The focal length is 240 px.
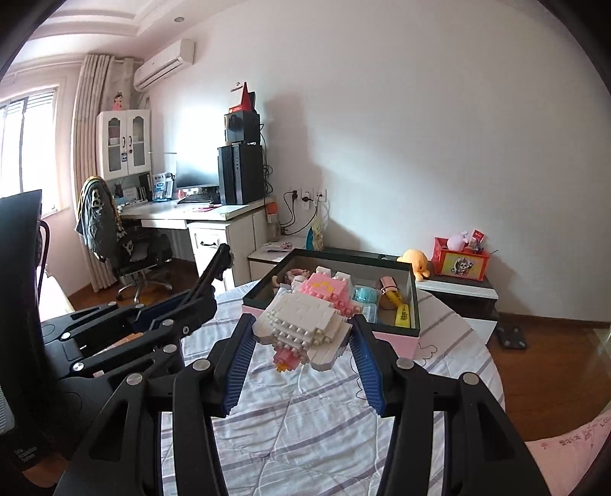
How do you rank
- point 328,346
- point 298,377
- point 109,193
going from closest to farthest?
point 328,346 → point 298,377 → point 109,193

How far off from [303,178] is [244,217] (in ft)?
1.601

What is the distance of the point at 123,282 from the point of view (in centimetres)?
180.0

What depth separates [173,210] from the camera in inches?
57.25

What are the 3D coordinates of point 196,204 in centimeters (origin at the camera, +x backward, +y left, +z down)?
(-153.0, 74.9, -40.6)

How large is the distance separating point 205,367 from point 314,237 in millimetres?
1385

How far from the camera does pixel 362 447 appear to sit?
0.189 metres

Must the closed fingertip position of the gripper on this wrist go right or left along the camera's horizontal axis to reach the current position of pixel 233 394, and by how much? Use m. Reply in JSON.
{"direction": "left", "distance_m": 0.025}

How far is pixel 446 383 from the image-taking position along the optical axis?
64 mm

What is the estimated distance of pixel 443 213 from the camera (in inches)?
49.11

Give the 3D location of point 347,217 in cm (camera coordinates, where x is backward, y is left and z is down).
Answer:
(-149.1, -30.0, -28.2)

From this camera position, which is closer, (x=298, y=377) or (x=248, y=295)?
(x=298, y=377)

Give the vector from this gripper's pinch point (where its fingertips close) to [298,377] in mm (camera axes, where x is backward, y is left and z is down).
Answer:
(-164, 5, 121)

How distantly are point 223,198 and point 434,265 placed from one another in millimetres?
1355

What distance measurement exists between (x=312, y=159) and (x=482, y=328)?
4.858ft

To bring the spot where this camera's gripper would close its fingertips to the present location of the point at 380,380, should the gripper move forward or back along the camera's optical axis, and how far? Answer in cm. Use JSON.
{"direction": "back", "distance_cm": 6.1}

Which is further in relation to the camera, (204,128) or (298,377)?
(204,128)

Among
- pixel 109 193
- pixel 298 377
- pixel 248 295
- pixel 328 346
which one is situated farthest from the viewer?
pixel 109 193

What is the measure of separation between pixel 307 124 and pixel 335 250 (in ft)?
2.823

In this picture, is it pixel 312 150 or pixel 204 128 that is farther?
pixel 204 128

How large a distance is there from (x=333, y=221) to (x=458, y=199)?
0.845m

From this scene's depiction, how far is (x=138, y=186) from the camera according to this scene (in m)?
2.003

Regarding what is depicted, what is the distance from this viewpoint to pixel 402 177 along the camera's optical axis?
126.9cm

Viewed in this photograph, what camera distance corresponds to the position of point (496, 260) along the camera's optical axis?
1.191m

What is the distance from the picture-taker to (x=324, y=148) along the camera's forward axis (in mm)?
1373

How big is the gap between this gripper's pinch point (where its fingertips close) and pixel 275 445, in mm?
179

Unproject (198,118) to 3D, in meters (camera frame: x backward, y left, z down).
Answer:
(-1.586, 0.869, -1.213)
